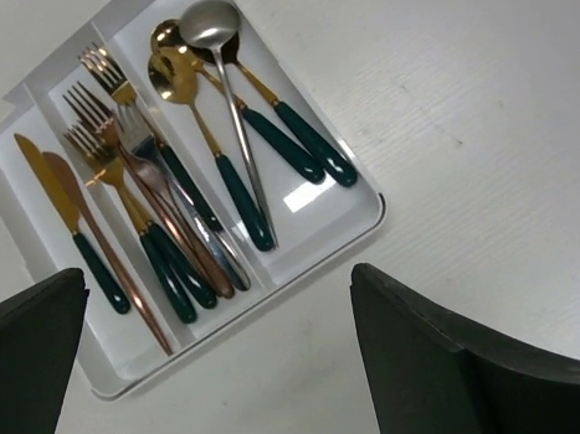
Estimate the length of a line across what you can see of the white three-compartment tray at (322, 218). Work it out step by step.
Real span ≈ 27.2 cm
Edge pixels: (55, 51), (253, 312)
Apparent span = √((253 − 55)² + (312 − 51)²) = 328 px
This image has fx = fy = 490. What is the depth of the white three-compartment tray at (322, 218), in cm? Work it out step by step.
Distance from the camera = focal length × real span / apparent span = 490 × 27.2 / 328 = 40.6 cm
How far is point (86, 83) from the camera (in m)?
0.43
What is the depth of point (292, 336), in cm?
38.1
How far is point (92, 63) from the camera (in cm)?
41.7
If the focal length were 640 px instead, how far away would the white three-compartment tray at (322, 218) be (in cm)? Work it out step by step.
Distance from the camera = focal length × real span / apparent span = 640 × 27.2 / 328 = 53.1 cm
